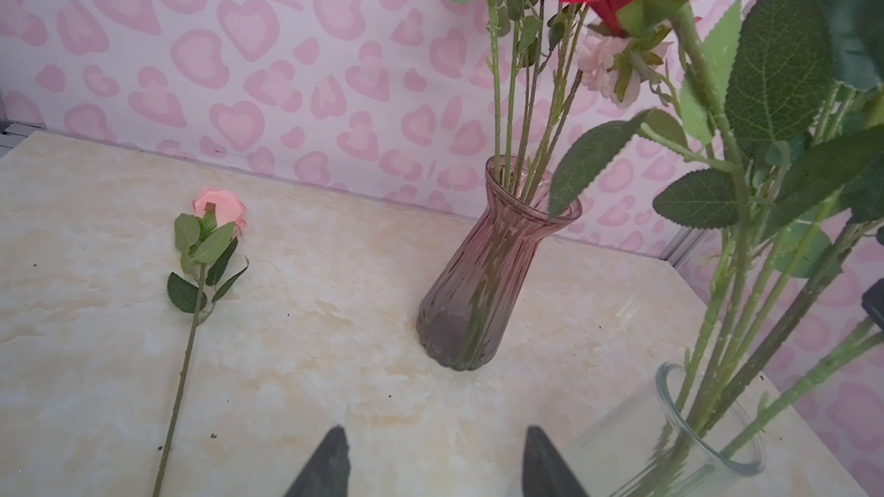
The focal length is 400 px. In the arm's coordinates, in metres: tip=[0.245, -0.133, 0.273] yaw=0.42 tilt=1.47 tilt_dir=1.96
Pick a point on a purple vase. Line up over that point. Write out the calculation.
Purple vase: pixel (469, 302)
Going straight down, the gripper lands: below the image
Gap right in the image ≈ 0.109 m
Gap up in the image ≈ 0.256 m
Image right, in the arm's axes = (cos(yaw), sin(yaw)) = (cos(0.42), sin(0.42)) = (0.913, 0.408)
Image up, in the arm's axes = (-sin(yaw), cos(yaw)) = (-0.408, 0.913)
Move = gap right × image right + gap up × image up = 0.109 × (0.913, 0.408) + 0.256 × (-0.408, 0.913) = (-0.005, 0.278) m
Target = tip + move = (0.245, -0.133) + (-0.005, 0.278) = (0.240, 0.145) m
Length of the move = √((-0.005)² + 0.278²) = 0.278 m
Lined up before moving (within 0.02 m)? 0.278 ≥ 0.02, so no
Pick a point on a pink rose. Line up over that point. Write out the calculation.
Pink rose: pixel (227, 205)
Going straight down, the gripper lands: below the image
Gap right in the image ≈ -0.168 m
Gap up in the image ≈ 0.351 m
Image right, in the arm's axes = (cos(yaw), sin(yaw)) = (cos(0.42), sin(0.42)) = (0.913, 0.408)
Image up, in the arm's axes = (-sin(yaw), cos(yaw)) = (-0.408, 0.913)
Move = gap right × image right + gap up × image up = -0.168 × (0.913, 0.408) + 0.351 × (-0.408, 0.913) = (-0.297, 0.252) m
Target = tip + move = (0.245, -0.133) + (-0.297, 0.252) = (-0.052, 0.119) m
Length of the move = √((-0.297)² + 0.252²) = 0.390 m
Lined up before moving (within 0.02 m)? 0.390 ≥ 0.02, so no
